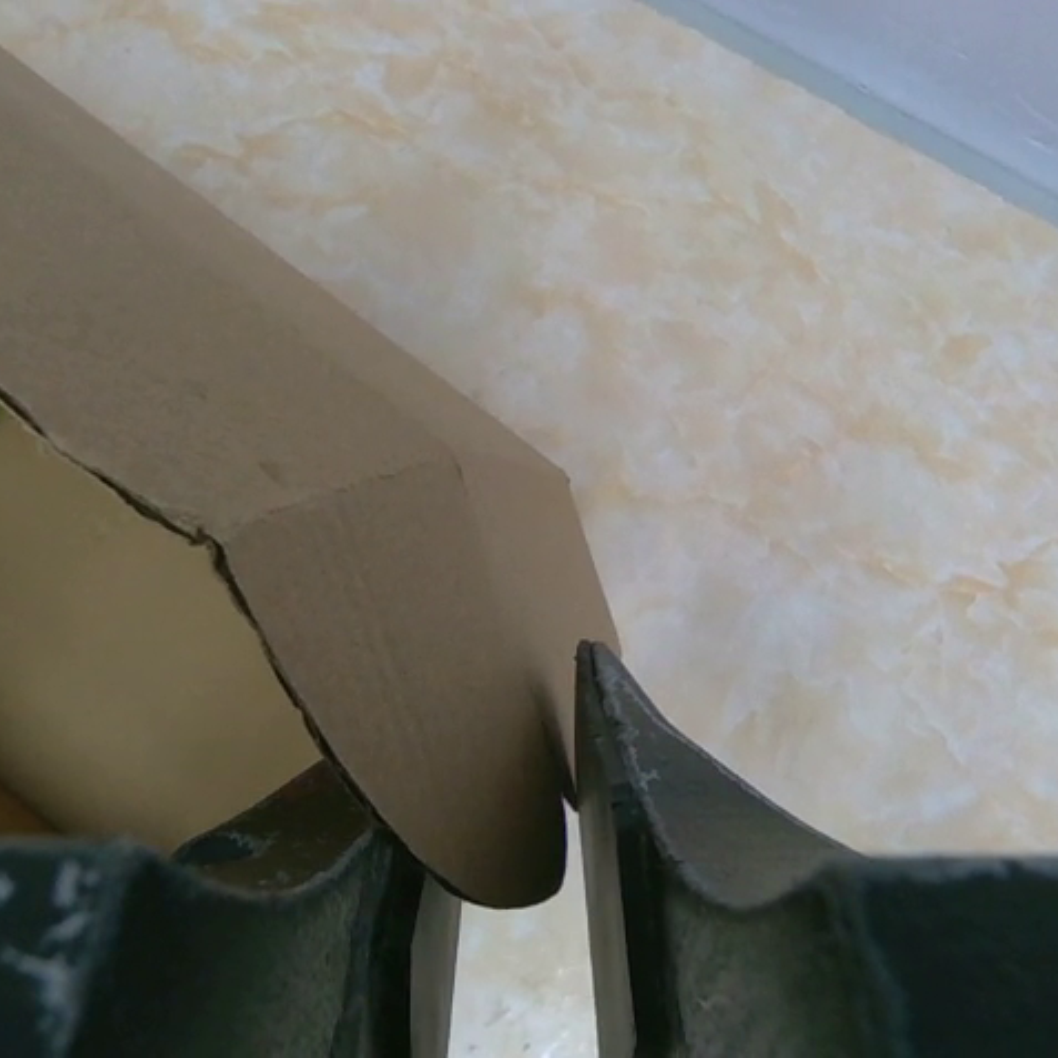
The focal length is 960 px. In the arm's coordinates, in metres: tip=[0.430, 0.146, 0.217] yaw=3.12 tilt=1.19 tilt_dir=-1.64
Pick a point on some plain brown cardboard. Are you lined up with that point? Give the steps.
Plain brown cardboard: at (375, 513)
Where the gripper would land, going straight down: (462, 766)
Error right in the image: about -0.021 m
Error up in the image: about 0.005 m
Image right, in the arm's axes = (cos(yaw), sin(yaw)) = (cos(3.12), sin(3.12)) = (-1.000, 0.022)
Image up, in the arm's axes = (-sin(yaw), cos(yaw)) = (-0.022, -1.000)
Move = error right * image right + error up * image up = -0.021 * (-1.000, 0.022) + 0.005 * (-0.022, -1.000) = (0.021, -0.005) m
New position = tip + move = (0.430, 0.146) + (0.021, -0.005) = (0.451, 0.141) m
Distance to move = sqrt(0.021^2 + (-0.005)^2) = 0.022 m
Lined up (within 0.02 m)? 0.022 >= 0.02, so no
